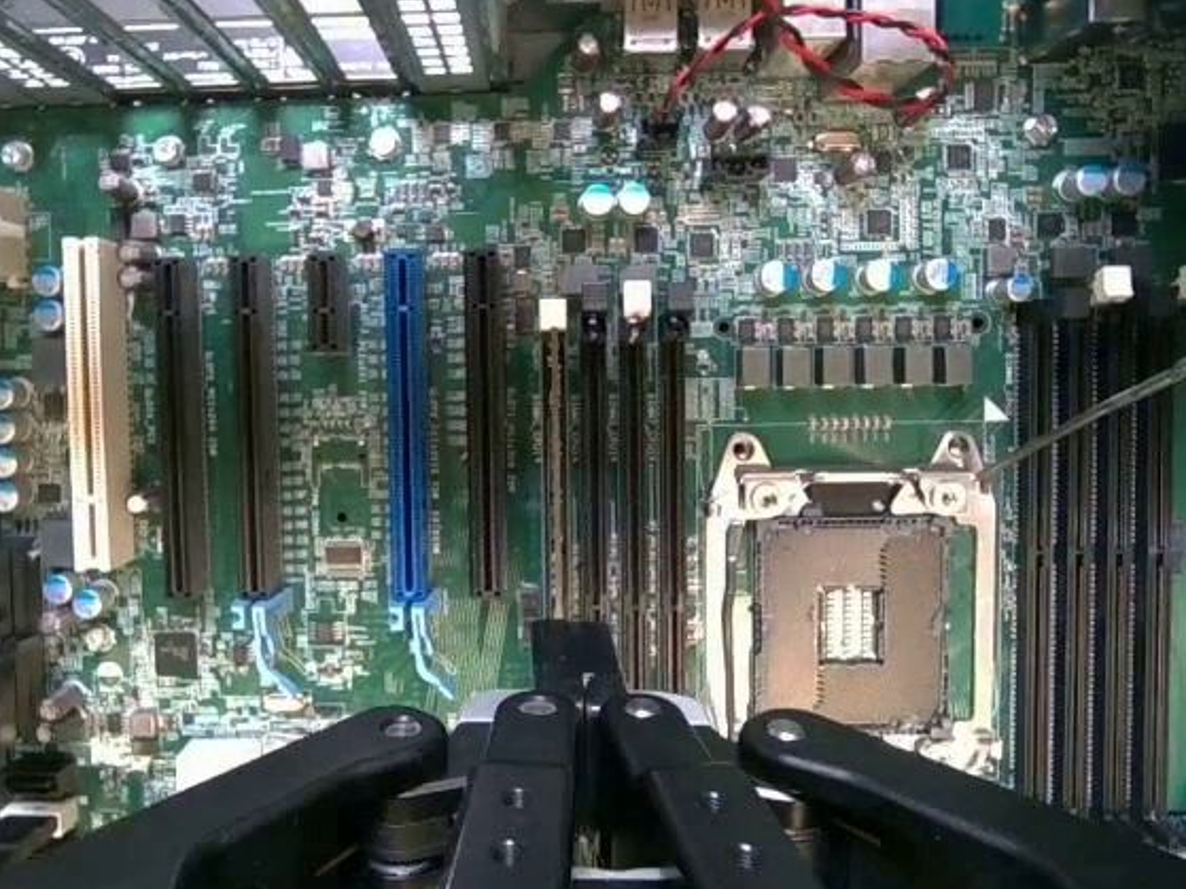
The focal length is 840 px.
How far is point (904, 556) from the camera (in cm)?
21.9
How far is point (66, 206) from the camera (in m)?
0.224
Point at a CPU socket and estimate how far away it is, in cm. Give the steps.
Location: (847, 595)
Edges: (707, 597), (996, 597)
Apparent span = 996 − 707 = 289 px
True span ≈ 7.6 cm
Depth = focal length × true span ÷ apparent span = 840 × 7.6 ÷ 289 = 22.1 cm
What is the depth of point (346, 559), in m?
0.226
